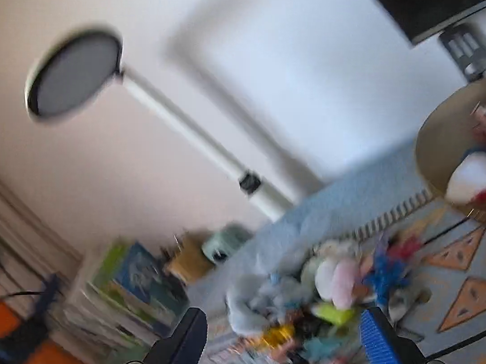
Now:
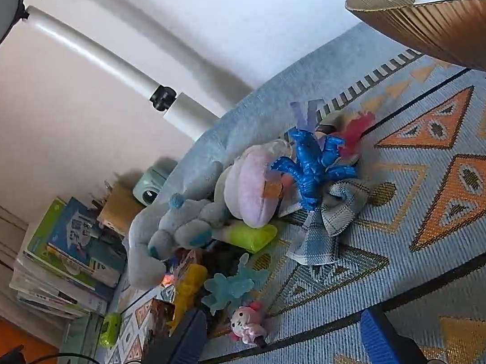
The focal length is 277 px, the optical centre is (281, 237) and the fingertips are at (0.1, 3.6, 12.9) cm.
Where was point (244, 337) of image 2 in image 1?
out of view
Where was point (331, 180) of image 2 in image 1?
[394, 286]
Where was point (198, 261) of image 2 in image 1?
[290, 323]
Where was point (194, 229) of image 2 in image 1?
[289, 300]
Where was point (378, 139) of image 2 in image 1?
[423, 257]
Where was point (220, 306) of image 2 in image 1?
[315, 359]
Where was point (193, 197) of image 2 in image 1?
[284, 275]
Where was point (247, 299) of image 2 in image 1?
[336, 355]
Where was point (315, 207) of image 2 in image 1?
[385, 303]
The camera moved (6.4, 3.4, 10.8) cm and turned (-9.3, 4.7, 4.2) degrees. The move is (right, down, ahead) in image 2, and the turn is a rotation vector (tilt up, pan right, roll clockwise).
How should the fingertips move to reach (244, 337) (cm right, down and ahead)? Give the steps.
Same point in image 1: out of view, so can't triangulate
Estimated depth ~ 15.6 cm
Right of the camera ~ -2.2 cm
Down from the camera ~ 5.9 cm
From the fingertips = (right, down, depth) - fingertips = (-2.2, 5.9, 15.6) - (0.1, 3.6, 12.9) = (-2.3, 2.3, 2.7) cm
Between the fingers? no
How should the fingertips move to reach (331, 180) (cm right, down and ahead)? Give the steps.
Same point in image 1: (394, 286)
Lens distortion: too large to triangulate
Estimated depth ~ 16.3 cm
Right of the camera = (x - centre x) * depth / focal length = (331 - 281) * 16.3 / 277 = 2.9 cm
Down from the camera = (y - centre y) * depth / focal length = (180 - 237) * 16.3 / 277 = -3.4 cm
From the fingertips = (right, down, depth) - fingertips = (2.9, -3.4, 16.3) - (0.1, 3.6, 12.9) = (2.8, -7.0, 3.4) cm
Between the fingers? no
